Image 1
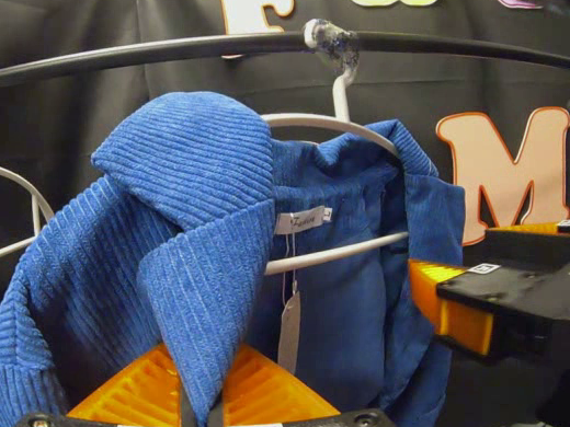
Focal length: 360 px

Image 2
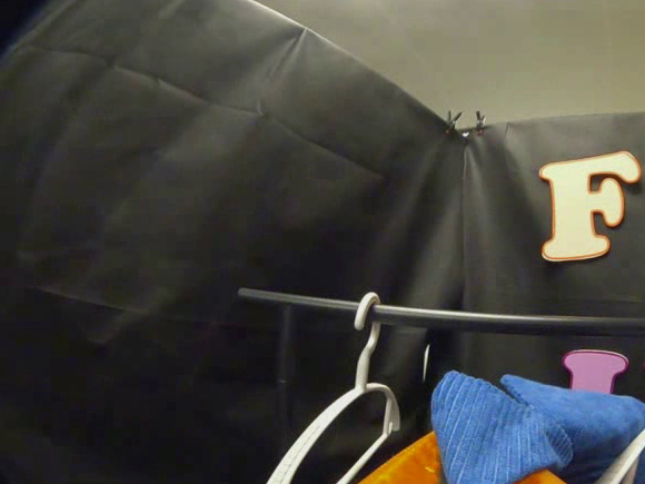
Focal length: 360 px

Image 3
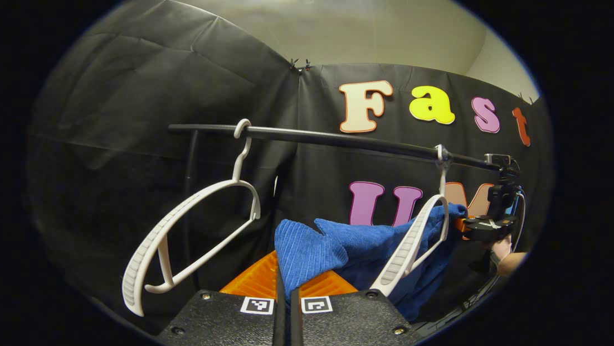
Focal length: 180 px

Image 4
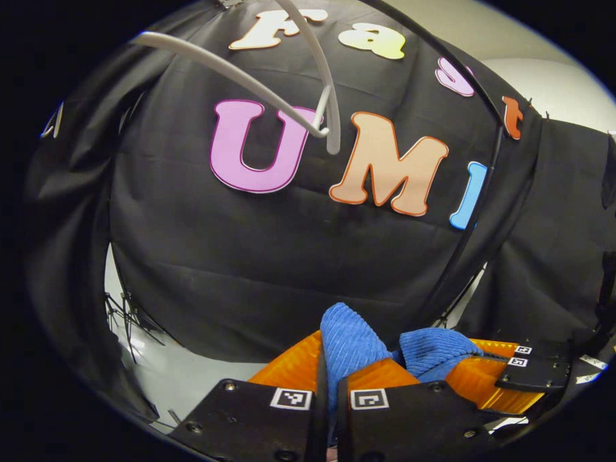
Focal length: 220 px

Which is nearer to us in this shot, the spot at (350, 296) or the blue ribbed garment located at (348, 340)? blue ribbed garment located at (348, 340)
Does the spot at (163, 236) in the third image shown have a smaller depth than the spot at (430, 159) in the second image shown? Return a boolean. true
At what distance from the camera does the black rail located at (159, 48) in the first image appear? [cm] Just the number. 20.0
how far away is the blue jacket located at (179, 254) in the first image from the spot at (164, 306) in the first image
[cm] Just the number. 2.1
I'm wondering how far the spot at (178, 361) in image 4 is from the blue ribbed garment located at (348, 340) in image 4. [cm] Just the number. 99.5
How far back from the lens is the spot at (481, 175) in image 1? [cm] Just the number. 60.5
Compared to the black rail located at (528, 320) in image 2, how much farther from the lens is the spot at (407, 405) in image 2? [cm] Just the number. 52.6
